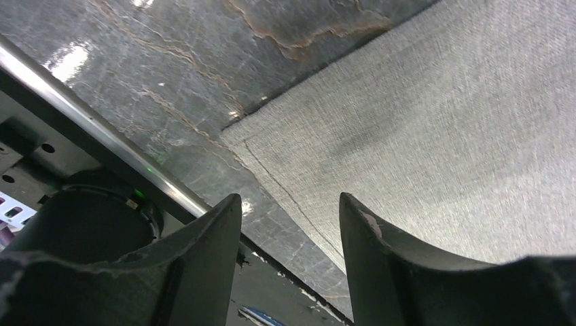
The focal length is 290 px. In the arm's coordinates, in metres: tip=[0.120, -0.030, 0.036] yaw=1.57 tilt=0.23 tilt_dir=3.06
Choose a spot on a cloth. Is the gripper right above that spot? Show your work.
Cloth: pixel (426, 127)
Where the gripper would land: (287, 162)
Error right in the image: about 0.076 m
Error up in the image: about 0.024 m
Image right, in the arm's axes = (cos(yaw), sin(yaw)) = (cos(1.57), sin(1.57)) = (0.001, 1.000)
Image up, in the arm's axes = (-sin(yaw), cos(yaw)) = (-1.000, 0.001)
Move = error right * image right + error up * image up = 0.076 * (0.001, 1.000) + 0.024 * (-1.000, 0.001) = (-0.024, 0.076) m
Target = tip + move = (0.120, -0.030) + (-0.024, 0.076) = (0.096, 0.046) m
Length of the move = sqrt((-0.024)^2 + 0.076^2) = 0.080 m
Lined up (within 0.02 m)? 0.080 >= 0.02, so no
